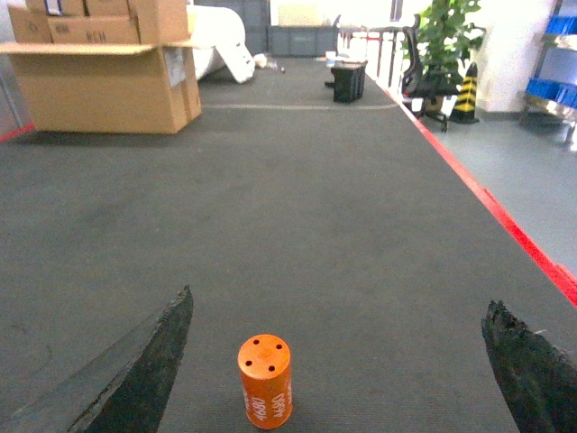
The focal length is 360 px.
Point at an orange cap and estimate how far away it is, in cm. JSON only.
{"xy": [266, 380], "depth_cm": 29.3}
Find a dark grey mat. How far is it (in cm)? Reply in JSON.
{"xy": [297, 207], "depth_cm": 71.2}
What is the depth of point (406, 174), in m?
0.86
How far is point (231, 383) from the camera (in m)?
0.37
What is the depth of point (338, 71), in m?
1.42
